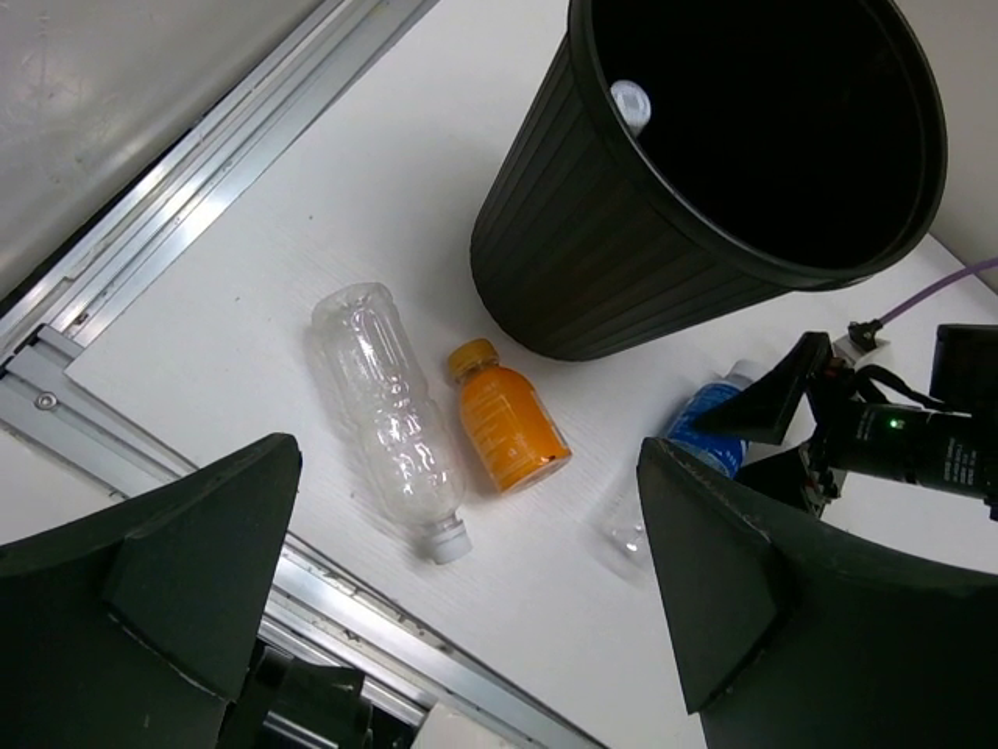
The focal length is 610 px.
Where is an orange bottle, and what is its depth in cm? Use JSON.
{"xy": [518, 440], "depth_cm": 44.4}
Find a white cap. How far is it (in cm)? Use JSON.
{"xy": [448, 545], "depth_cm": 43.5}
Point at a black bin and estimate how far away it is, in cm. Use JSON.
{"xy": [785, 170], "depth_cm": 43.1}
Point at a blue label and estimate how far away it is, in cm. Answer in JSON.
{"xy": [725, 451], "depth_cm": 50.8}
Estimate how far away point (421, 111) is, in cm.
55.6
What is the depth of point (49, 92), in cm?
36.6
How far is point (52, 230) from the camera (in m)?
0.446
